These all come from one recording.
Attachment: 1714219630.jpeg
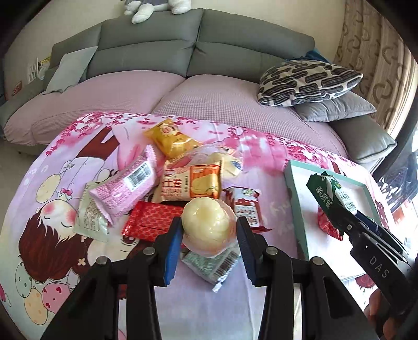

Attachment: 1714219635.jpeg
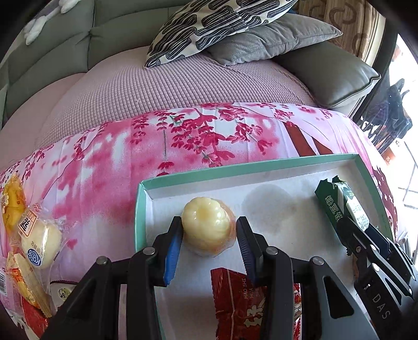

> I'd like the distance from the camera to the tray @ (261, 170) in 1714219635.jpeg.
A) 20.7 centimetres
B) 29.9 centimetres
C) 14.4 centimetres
C
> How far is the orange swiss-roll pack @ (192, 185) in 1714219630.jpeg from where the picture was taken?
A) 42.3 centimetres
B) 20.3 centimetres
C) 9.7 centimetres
B
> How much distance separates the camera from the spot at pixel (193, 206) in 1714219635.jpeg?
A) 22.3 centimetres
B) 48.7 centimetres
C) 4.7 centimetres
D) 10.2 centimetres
D
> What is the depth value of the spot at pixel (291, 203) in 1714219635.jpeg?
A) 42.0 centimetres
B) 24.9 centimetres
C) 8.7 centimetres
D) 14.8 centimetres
D
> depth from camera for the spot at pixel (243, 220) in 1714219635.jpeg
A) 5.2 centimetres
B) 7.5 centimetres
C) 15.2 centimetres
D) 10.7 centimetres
D
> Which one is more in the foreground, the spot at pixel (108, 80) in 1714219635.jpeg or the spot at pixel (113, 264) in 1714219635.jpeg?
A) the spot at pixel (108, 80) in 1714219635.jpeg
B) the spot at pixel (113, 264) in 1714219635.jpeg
B
